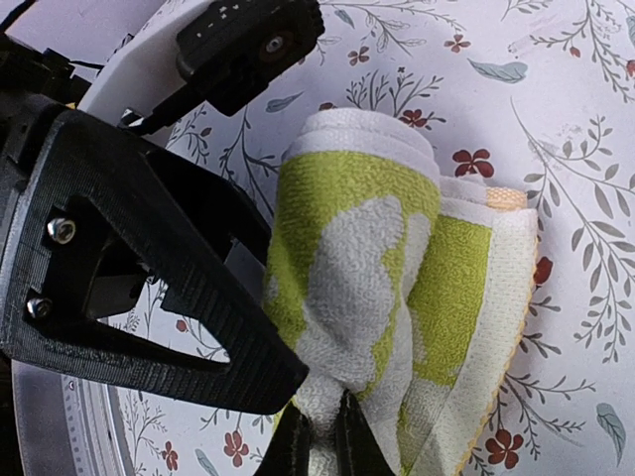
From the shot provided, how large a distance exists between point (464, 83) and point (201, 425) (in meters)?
0.21

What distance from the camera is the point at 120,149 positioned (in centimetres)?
6.3

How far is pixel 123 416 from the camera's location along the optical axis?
19.9 centimetres

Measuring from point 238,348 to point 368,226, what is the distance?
4.3 centimetres

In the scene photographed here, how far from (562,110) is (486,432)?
124 millimetres

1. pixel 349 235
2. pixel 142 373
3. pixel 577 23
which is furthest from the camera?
pixel 577 23

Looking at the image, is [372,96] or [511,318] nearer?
[511,318]

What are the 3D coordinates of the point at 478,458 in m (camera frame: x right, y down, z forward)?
(0.055, 0.077, 0.090)

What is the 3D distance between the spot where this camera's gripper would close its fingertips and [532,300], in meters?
0.08

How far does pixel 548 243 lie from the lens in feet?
0.32

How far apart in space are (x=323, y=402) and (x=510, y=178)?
10.0 cm

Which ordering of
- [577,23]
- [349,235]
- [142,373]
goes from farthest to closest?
[577,23] → [349,235] → [142,373]

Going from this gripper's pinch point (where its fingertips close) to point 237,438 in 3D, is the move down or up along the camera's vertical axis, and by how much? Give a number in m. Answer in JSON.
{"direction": "down", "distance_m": 0.048}

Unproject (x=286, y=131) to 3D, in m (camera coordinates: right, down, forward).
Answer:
(-0.018, -0.057, 0.179)

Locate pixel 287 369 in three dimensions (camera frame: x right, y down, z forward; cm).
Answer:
(-0.6, 2.6, 6.2)

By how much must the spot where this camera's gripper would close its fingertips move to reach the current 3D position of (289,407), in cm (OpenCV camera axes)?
(-0.9, -0.7, -1.1)

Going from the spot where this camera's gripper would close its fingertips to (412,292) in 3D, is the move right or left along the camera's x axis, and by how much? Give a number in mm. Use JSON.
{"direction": "right", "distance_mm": 30}

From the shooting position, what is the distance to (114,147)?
6.1 cm

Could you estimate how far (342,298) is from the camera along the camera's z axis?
8.2cm

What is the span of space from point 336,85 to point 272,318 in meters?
0.13

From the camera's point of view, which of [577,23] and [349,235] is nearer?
[349,235]

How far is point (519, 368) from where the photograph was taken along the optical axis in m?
0.09

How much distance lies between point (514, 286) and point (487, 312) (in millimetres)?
12

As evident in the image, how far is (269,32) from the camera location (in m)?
0.10

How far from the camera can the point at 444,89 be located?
13.5 cm

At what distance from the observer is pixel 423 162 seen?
89 mm
